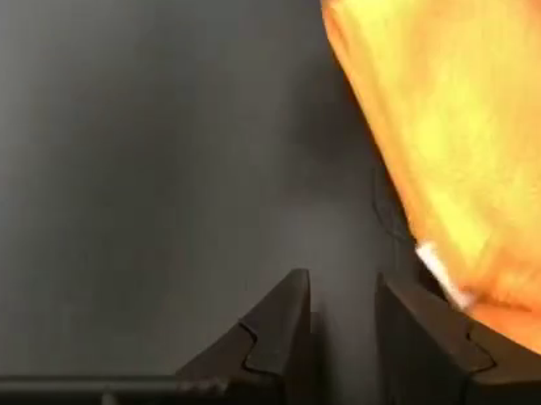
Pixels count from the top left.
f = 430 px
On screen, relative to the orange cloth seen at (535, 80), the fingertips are lower.
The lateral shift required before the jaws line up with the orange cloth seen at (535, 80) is 55 millimetres to the right.
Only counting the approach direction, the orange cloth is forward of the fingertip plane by 28 millimetres.
